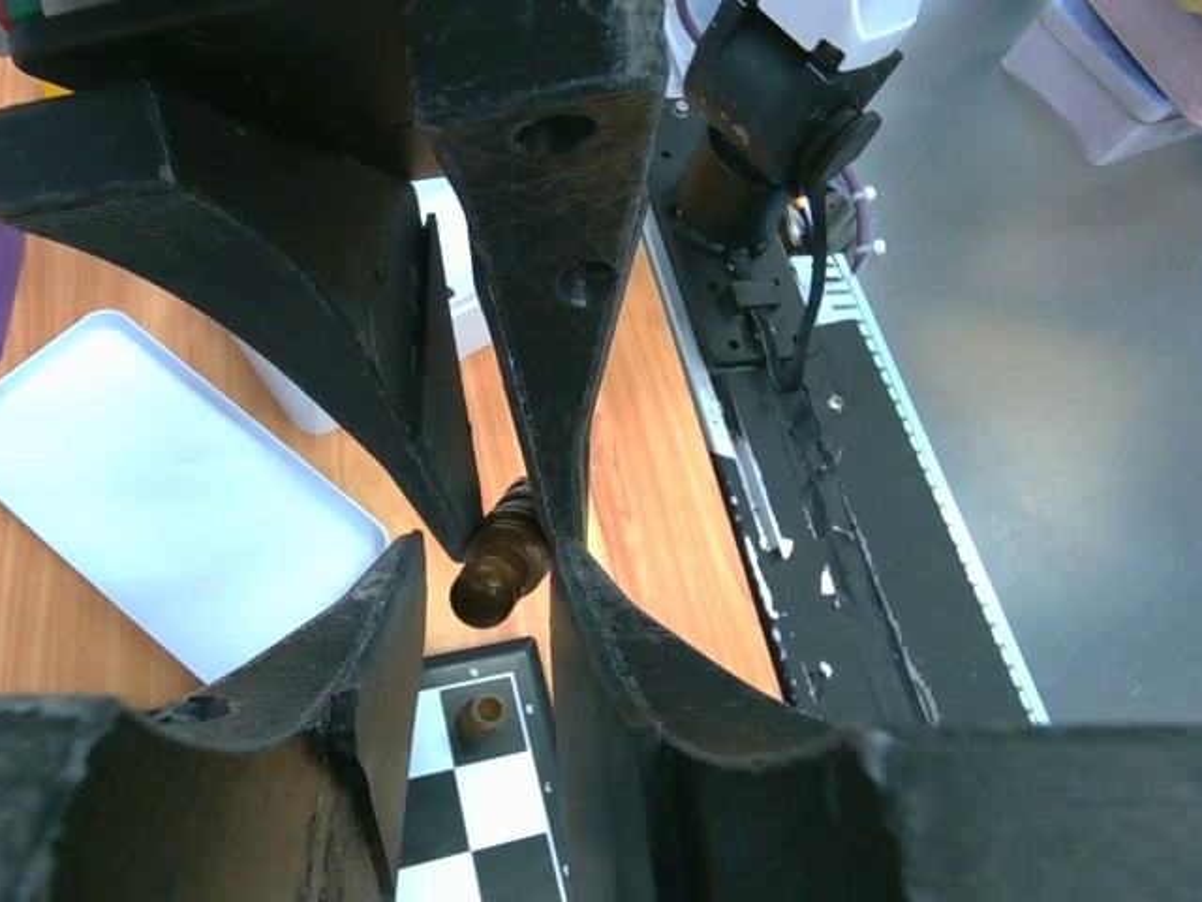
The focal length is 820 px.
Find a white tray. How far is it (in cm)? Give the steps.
Position in the image: (168, 497)
Endpoints: (84, 578), (234, 407)
Size in the image = √((234 - 84)² + (578 - 407)²) = 227 px
True size ≈ 10.1 cm
Depth = focal length · true size / size in the image = 820 · 10.1 / 227 = 36.5 cm
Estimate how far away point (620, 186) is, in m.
0.089
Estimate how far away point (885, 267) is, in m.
0.509
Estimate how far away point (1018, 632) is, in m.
0.414
